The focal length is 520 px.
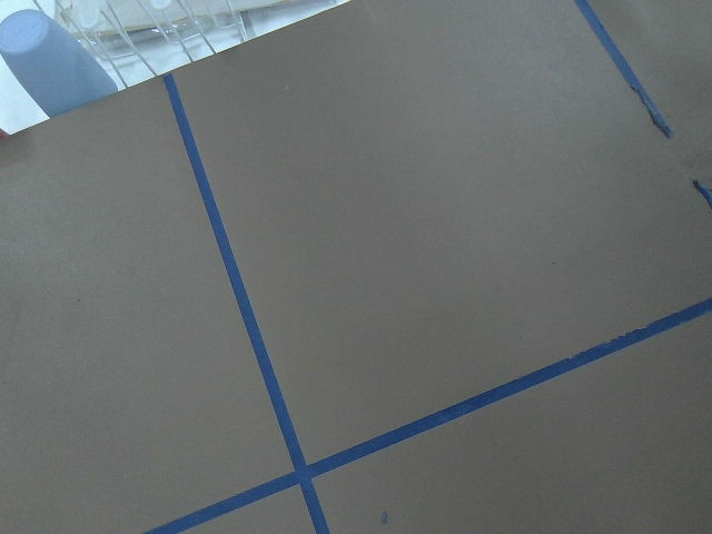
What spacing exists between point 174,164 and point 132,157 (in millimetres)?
42

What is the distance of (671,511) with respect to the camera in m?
0.386

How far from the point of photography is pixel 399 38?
1.657 ft

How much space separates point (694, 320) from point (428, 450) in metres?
0.240

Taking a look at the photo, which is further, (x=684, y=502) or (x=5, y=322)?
(x=5, y=322)

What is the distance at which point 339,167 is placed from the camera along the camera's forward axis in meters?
0.477

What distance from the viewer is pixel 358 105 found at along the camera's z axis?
0.491 metres

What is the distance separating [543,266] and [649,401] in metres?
0.132

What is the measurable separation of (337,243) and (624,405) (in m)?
0.268

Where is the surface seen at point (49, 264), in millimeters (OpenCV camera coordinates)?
(-282, -5, 474)

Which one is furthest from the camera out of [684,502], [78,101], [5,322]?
[78,101]

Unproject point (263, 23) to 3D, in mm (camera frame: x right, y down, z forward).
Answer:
(-111, -293, 616)

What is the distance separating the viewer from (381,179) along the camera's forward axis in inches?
18.51

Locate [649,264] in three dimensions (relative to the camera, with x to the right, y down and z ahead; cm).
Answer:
(24.5, -0.5, 43.3)

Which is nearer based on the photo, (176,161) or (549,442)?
(549,442)

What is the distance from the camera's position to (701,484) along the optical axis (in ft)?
1.276

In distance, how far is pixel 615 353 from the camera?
417mm

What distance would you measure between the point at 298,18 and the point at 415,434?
0.494 metres

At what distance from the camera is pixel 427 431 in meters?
0.414

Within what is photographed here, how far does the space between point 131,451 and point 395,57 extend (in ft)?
1.399

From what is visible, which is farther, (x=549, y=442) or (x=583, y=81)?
(x=583, y=81)

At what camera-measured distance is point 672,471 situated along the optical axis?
0.393 meters

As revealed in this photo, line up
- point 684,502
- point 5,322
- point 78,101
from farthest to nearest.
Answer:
point 78,101
point 5,322
point 684,502
